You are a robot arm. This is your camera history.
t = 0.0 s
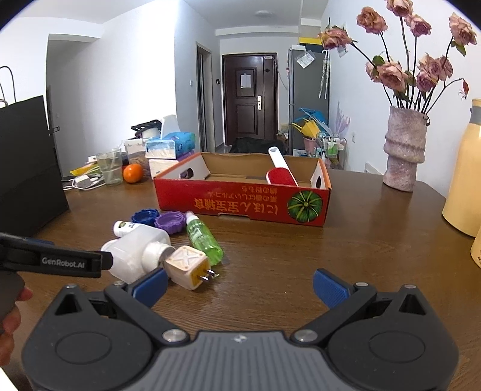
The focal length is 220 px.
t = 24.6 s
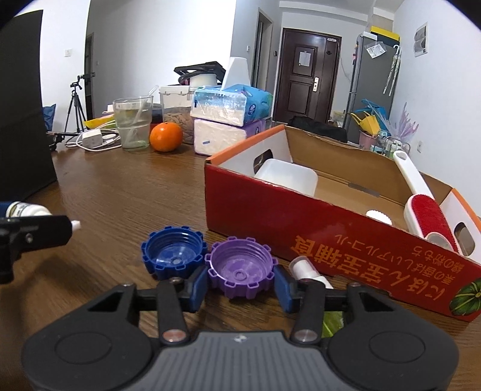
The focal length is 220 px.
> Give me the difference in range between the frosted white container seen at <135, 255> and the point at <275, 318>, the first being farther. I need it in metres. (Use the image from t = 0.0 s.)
0.038 m
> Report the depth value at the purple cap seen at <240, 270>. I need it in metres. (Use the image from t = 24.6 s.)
0.153 m
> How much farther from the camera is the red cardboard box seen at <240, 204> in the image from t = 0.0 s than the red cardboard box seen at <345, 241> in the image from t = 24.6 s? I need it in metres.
0.233 m
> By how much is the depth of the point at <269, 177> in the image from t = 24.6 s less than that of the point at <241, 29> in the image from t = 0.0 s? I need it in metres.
3.126 m
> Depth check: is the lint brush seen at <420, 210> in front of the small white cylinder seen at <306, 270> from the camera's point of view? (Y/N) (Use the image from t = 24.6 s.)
N
